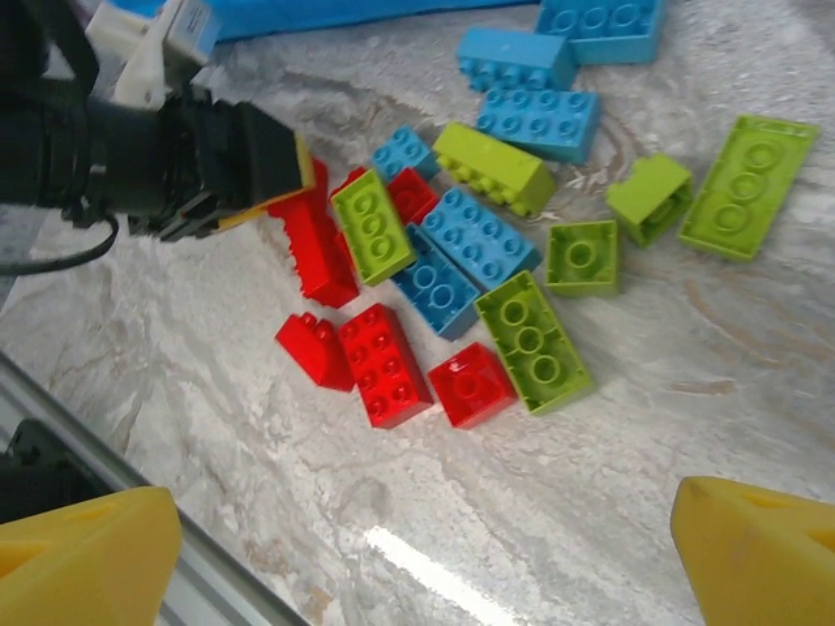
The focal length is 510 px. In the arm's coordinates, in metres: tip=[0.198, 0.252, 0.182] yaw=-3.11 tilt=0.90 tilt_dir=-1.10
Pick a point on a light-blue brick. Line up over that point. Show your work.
Light-blue brick: at (488, 248)
Spot straight below the gripper: (597, 498)
Error right in the picture ≈ -0.035 m
Error up in the picture ≈ 0.125 m
Picture right, in the arm's axes = (cos(yaw), sin(yaw)) = (cos(-3.11), sin(-3.11)) = (-1.000, -0.032)
Picture up, in the arm's axes = (-sin(yaw), cos(yaw)) = (0.032, -1.000)
Move = error right × picture right + error up × picture up = -0.035 × (-1.000, -0.032) + 0.125 × (0.032, -1.000) = (0.039, -0.124) m
Target = tip + move = (0.198, 0.252) + (0.039, -0.124) = (0.237, 0.128) m
Distance to move = √(0.039² + (-0.124)²) = 0.130 m
Lined up before the move (within 0.02 m)? 0.130 ≥ 0.02, so no
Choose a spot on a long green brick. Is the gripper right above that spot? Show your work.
Long green brick: at (540, 359)
Spot straight below the gripper: (597, 498)
Error right in the picture ≈ -0.013 m
Error up in the picture ≈ 0.062 m
Picture right, in the arm's axes = (cos(yaw), sin(yaw)) = (cos(-3.11), sin(-3.11)) = (-1.000, -0.032)
Picture up, in the arm's axes = (-sin(yaw), cos(yaw)) = (0.032, -1.000)
Move = error right × picture right + error up × picture up = -0.013 × (-1.000, -0.032) + 0.062 × (0.032, -1.000) = (0.015, -0.062) m
Target = tip + move = (0.198, 0.252) + (0.015, -0.062) = (0.213, 0.190) m
Distance to move = √(0.015² + (-0.062)²) = 0.064 m
Lined up (within 0.02 m)? 0.064 ≥ 0.02, so no
